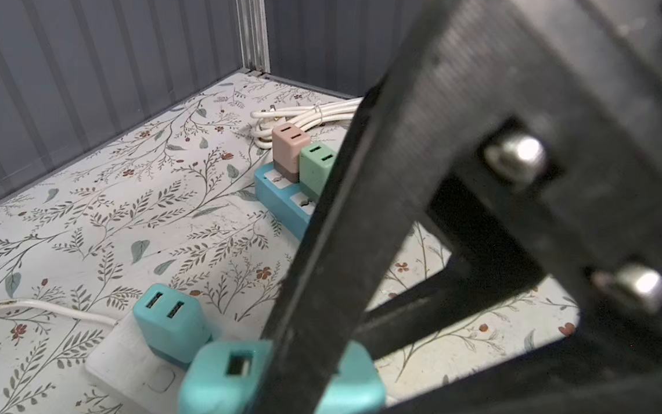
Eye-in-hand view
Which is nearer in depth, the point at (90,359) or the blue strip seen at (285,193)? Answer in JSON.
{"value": "point at (90,359)"}
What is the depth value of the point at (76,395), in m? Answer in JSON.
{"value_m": 0.267}
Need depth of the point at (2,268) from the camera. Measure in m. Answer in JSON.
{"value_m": 0.351}
